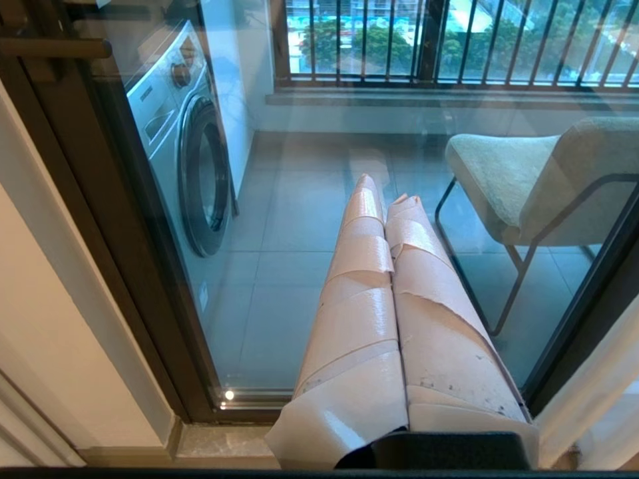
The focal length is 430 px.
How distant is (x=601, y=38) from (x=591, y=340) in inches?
24.53

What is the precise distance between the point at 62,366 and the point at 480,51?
87.0 centimetres

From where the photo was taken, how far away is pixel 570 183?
666mm

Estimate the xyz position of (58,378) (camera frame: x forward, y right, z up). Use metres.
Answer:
(0.844, -0.497, -0.266)

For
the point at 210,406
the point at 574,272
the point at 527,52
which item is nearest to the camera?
the point at 527,52

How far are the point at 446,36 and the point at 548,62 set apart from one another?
14.2cm

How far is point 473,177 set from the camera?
2.193ft

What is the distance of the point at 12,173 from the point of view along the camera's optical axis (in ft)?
1.81

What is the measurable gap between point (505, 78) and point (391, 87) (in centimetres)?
15.1

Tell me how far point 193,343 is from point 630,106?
34.70 inches

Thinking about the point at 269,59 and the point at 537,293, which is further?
the point at 537,293

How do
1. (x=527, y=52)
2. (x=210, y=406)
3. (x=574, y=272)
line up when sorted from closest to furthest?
(x=527, y=52) < (x=574, y=272) < (x=210, y=406)

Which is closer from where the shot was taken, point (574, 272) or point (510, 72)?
point (510, 72)

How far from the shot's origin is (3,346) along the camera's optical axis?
0.77 metres

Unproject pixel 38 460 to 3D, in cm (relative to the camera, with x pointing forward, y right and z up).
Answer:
(97.1, -61.7, -48.7)

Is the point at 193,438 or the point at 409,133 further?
the point at 193,438

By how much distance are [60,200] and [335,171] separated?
15.75 inches

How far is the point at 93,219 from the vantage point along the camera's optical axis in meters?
0.67

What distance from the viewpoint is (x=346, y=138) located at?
63.6 centimetres

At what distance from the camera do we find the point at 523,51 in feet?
1.76

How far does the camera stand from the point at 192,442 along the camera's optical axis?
1132mm

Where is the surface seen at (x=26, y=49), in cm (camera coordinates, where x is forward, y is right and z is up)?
(47.5, -30.9, 20.1)

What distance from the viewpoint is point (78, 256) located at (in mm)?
693
